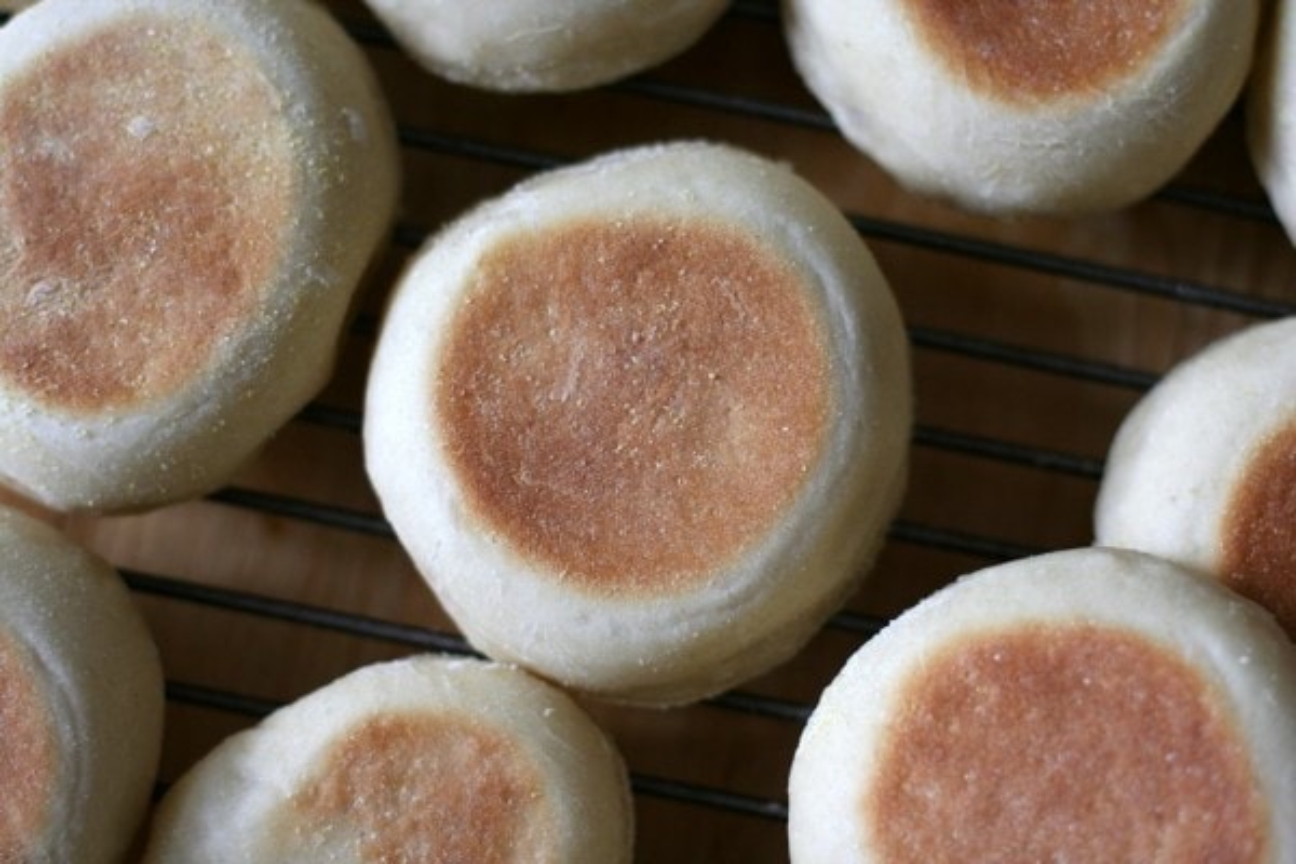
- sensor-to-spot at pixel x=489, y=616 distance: 15.9 inches
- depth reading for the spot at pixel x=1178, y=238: 17.5 inches
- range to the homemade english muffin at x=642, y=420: 15.8 inches
